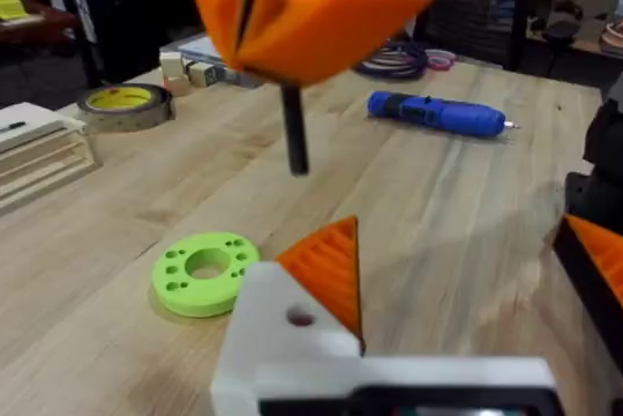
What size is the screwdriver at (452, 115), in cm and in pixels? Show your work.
True span ≈ 24.3 cm
Edge pixels: (367, 103), (519, 126)
Span in the image = √((519 - 367)² + (126 - 103)²) = 154 px
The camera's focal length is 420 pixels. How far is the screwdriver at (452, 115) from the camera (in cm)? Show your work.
Distance from the camera = focal length · true span / span in the image = 420 · 24.3 / 154 = 66.3 cm
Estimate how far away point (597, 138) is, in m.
0.404
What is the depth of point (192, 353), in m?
0.314
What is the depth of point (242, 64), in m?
0.082
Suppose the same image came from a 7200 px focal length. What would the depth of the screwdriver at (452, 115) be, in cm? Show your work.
Distance from the camera = focal length · true span / span in the image = 7200 · 24.3 / 154 = 1136.1 cm
